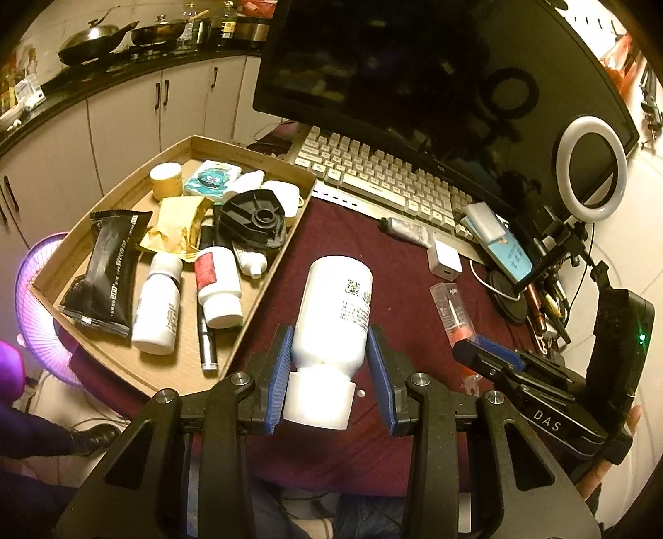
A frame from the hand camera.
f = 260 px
Input: Of the left or right border of the picture, which does the package sit away from?
A) right B) left
Output: B)
Input: If the white plastic bottle @ (x=334, y=307) rolls and bumps the package, does the package get pushed left or right as the camera sees it?
A) right B) left
Output: A)
Input: If the package were picked up and set down right beside the white plastic bottle @ (x=334, y=307), would it have moved mostly toward the camera or away from the camera?
A) away from the camera B) toward the camera
Output: B)
Input: If the camera fired its flash, would the package catch less of that light than the white plastic bottle @ (x=334, y=307)?
A) no B) yes
Output: B)
